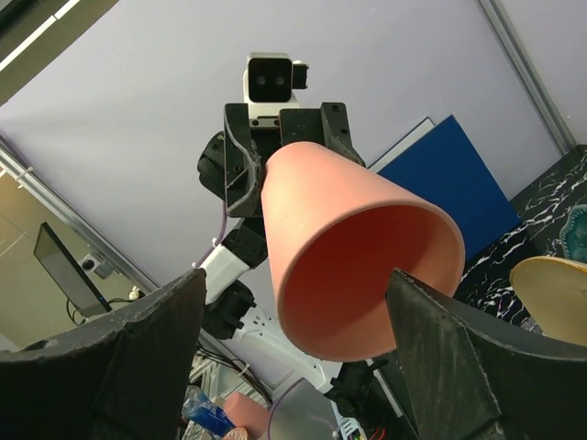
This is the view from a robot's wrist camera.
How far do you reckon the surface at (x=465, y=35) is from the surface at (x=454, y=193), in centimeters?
37.0 centimeters
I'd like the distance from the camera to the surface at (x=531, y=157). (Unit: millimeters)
921 millimeters
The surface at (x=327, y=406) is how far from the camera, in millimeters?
799 millimeters
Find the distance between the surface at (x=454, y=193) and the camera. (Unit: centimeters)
79.7 centimeters
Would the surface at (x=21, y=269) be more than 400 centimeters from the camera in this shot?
No
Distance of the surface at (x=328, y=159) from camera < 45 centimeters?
Yes
